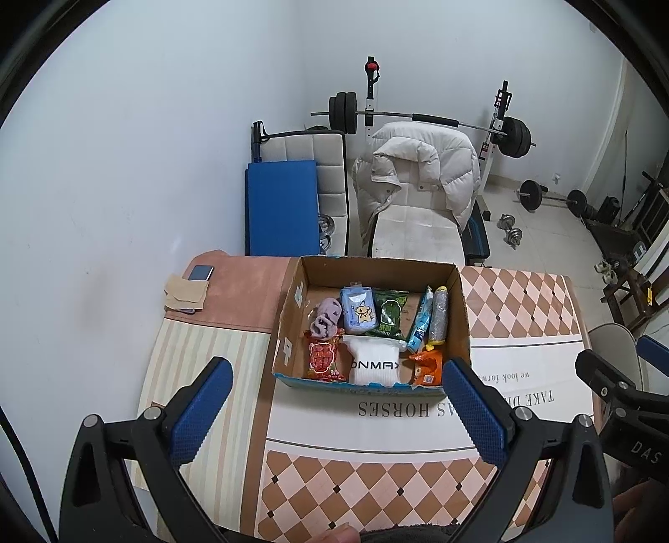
- Camera-to-spot at (312, 93) range? Tell me briefly.
- Depth: 162 cm.
- I'd like the distance from the camera to the spot at (374, 417). Tell me briefly.
- I'd estimate 44 cm.
- I want to know how far the spot at (347, 418) is from the camera. Tell me briefly.
- I'd estimate 44 cm.
